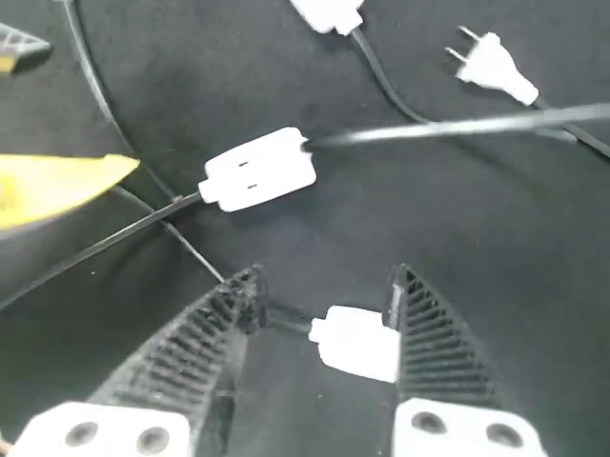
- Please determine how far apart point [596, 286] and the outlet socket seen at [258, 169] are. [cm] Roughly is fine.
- approx. 19 cm
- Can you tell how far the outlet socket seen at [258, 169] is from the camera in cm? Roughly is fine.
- approx. 21 cm
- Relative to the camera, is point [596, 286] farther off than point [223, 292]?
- yes
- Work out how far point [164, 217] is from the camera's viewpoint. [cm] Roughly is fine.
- approx. 23 cm
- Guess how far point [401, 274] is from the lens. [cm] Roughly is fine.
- approx. 13 cm
